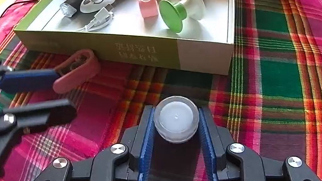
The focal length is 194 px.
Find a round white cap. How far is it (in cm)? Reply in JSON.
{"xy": [176, 119], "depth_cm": 11.1}
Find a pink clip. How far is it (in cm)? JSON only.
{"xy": [78, 68], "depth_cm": 14.3}
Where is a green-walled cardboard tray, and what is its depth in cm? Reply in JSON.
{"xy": [201, 56], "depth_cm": 13.6}
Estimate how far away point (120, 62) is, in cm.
16.8
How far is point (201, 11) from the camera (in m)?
0.173
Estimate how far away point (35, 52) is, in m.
0.195
